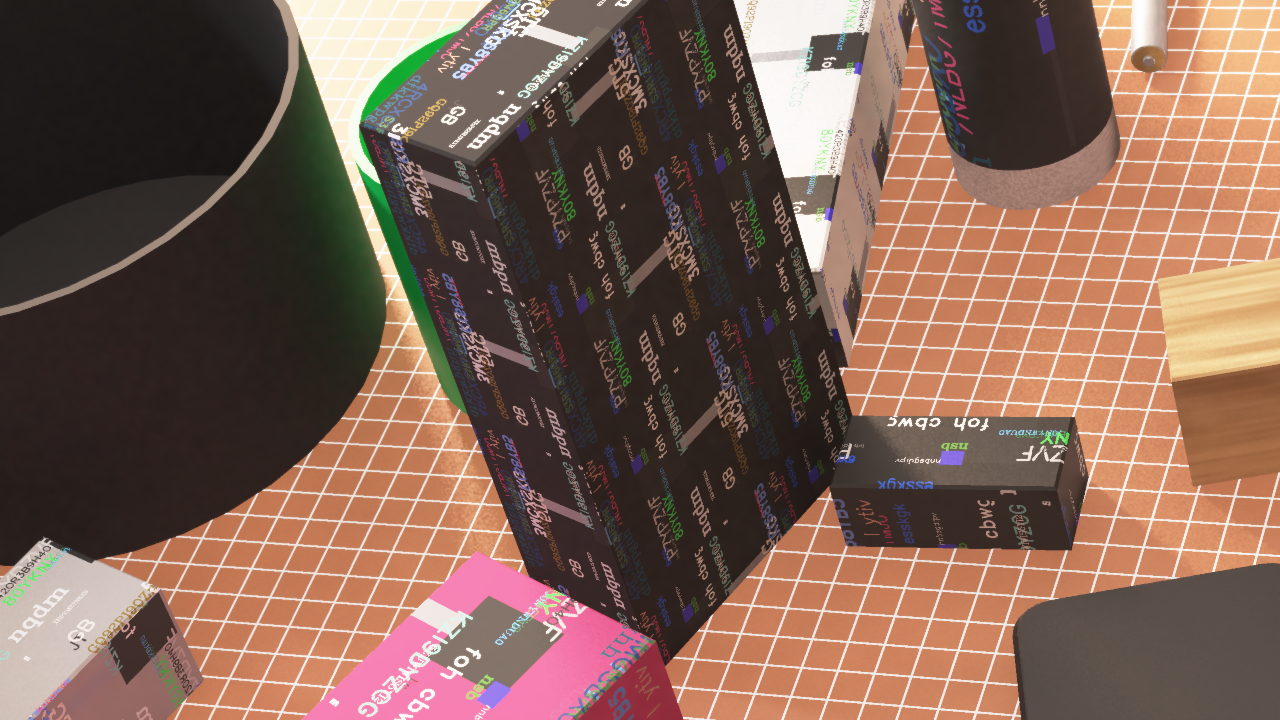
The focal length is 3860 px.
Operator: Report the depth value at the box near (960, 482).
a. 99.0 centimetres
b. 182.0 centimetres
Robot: a
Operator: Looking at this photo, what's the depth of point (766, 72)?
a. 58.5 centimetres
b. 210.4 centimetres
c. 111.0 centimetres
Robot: c
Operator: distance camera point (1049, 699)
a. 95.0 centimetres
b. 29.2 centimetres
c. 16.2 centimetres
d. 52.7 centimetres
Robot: a
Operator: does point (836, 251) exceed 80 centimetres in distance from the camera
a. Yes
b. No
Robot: a
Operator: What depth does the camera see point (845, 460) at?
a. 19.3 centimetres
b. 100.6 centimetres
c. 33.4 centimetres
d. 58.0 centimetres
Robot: b
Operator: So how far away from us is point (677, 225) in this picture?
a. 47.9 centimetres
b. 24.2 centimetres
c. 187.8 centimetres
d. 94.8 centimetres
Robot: d
